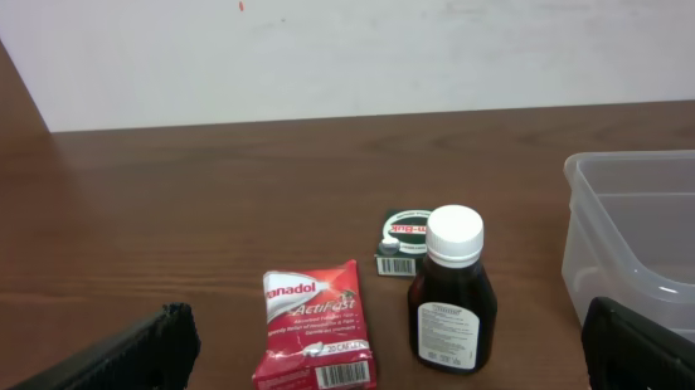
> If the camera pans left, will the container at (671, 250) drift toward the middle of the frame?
No
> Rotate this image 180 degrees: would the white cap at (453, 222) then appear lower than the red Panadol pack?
Yes
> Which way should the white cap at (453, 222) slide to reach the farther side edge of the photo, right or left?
Left
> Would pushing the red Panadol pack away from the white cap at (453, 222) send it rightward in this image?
No
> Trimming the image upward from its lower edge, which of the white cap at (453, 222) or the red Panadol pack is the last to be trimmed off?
The white cap
